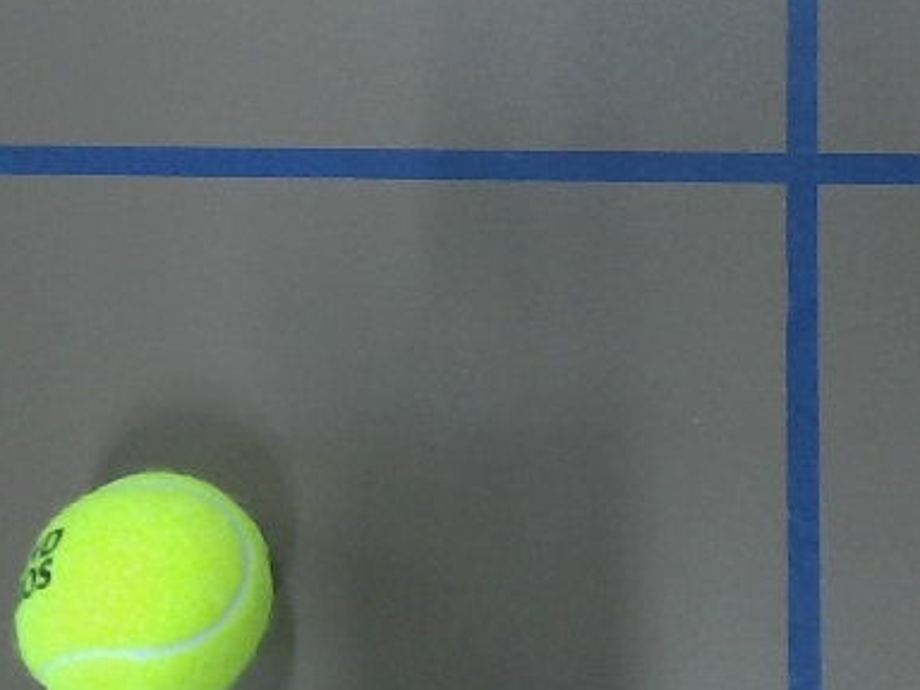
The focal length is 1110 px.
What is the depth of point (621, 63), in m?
0.37
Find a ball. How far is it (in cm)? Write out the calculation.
Position in the image: (144, 583)
Edges: (58, 513), (231, 686)
Apparent span = sqrt((231 - 58)^2 + (686 - 513)^2) = 245 px
True span ≈ 6.8 cm
Depth = focal length * true span / apparent span = 1110 * 6.8 / 245 = 30.8 cm
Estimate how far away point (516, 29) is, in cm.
37.2
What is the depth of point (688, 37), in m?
0.37
